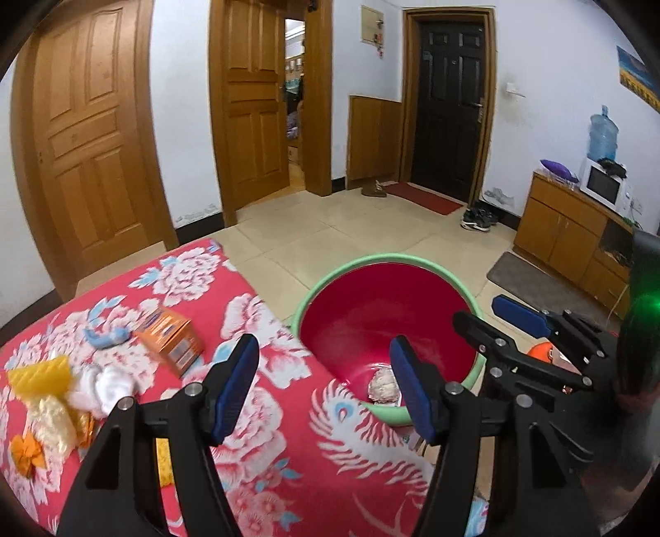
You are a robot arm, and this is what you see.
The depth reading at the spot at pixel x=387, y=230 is 1.61 m.
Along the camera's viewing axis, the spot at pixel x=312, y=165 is 2.07 m out.
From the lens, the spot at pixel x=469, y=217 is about 1.67 m away.
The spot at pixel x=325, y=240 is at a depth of 1.50 m.
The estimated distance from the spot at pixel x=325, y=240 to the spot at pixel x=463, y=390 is 1.45 m.
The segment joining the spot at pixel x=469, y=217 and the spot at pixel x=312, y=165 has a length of 1.37 m.
